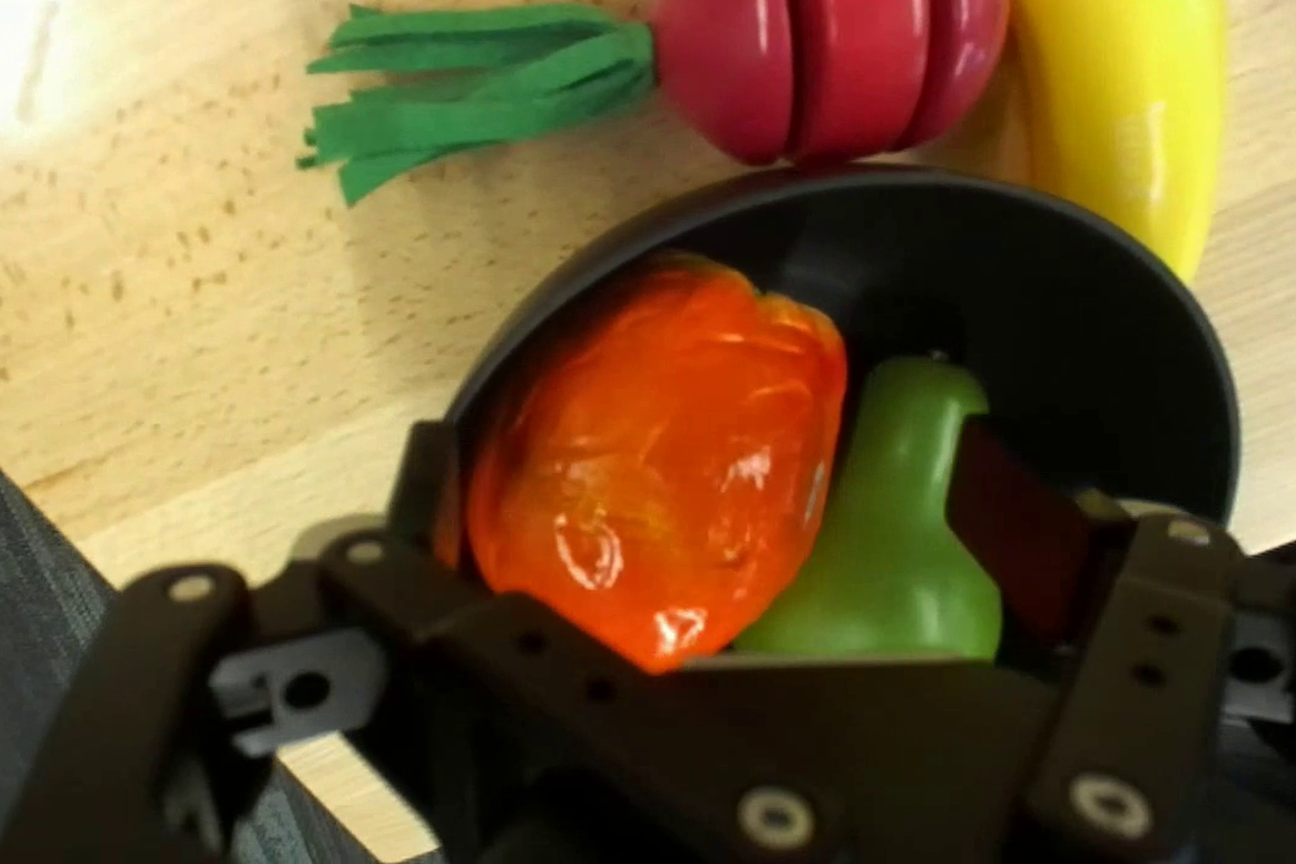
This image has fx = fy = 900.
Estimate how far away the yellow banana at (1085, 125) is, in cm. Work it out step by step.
Actual size ≈ 4.3 cm
Edges: (1003, 119), (1223, 135)
Size in the image = √((1223 - 1003)² + (135 - 119)²) = 221 px
Distance from the camera = focal length × actual size / size in the image = 900 × 4.3 / 221 = 17.5 cm
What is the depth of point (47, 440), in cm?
23.1
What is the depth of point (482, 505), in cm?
16.9
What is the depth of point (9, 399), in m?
0.226
